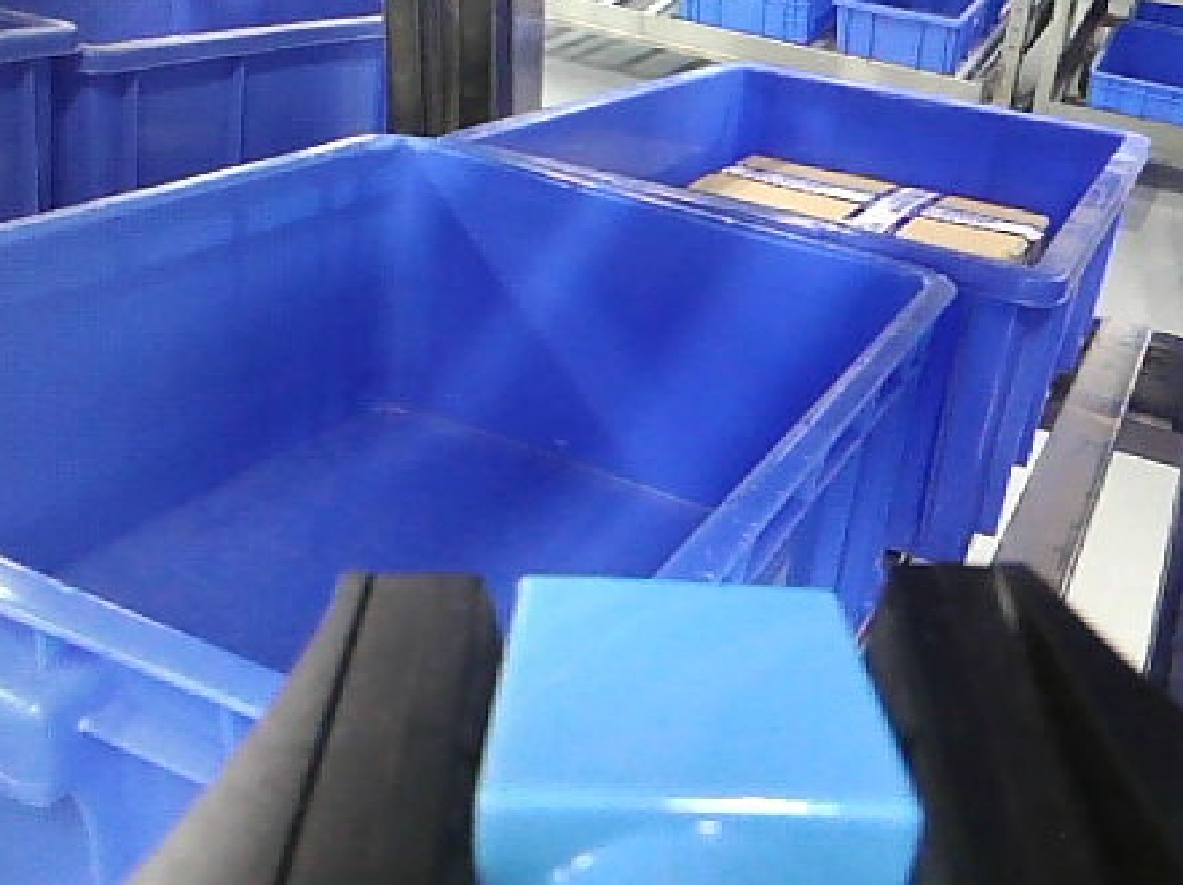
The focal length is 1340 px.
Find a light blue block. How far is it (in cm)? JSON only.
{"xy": [693, 768], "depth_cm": 8.8}
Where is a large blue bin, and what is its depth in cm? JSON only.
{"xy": [173, 352], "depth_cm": 58.3}
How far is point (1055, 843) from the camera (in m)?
0.081
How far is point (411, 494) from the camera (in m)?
0.666
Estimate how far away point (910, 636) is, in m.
0.104
